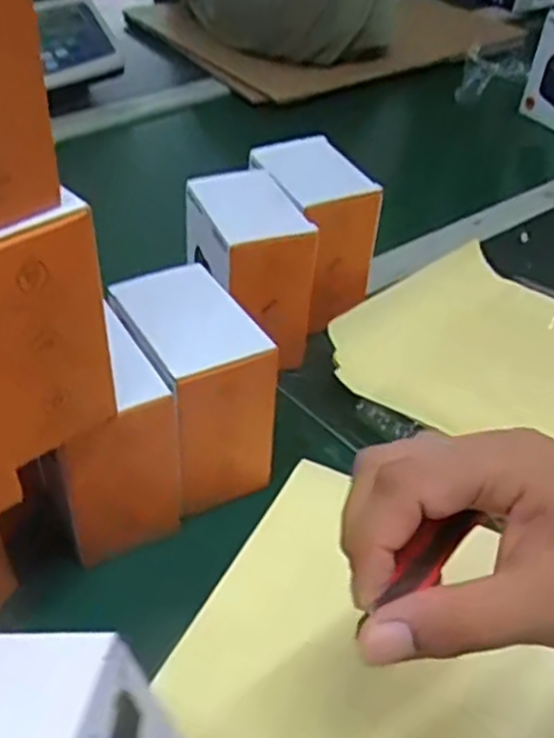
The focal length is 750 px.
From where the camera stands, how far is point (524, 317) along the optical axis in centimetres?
61.4

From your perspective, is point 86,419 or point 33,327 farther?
point 86,419

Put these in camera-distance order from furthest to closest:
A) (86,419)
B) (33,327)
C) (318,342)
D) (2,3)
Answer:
(318,342) > (86,419) > (33,327) > (2,3)

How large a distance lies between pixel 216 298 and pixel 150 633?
208 millimetres

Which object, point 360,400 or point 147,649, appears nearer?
point 147,649

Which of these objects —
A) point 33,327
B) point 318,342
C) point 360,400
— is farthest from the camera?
point 318,342

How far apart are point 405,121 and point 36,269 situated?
833mm

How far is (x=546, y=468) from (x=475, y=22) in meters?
1.169

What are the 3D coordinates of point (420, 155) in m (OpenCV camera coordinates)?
(0.190, -0.282, 1.074)

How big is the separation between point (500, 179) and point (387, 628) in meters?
0.957

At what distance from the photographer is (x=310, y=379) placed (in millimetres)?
566

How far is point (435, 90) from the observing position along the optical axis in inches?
38.86

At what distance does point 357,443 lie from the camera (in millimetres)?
521

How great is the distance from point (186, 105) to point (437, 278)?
0.524 metres

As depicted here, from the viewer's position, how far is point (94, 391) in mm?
347

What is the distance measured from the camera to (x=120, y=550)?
0.434 m

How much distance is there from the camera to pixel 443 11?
4.183ft

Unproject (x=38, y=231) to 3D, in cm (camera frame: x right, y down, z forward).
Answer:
(-8.9, -5.0, 28.3)

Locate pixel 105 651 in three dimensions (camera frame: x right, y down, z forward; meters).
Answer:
(-0.058, 0.096, 0.243)

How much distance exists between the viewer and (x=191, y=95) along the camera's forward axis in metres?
0.990

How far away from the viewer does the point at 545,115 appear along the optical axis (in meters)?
0.989

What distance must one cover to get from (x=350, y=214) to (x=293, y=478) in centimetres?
19.3
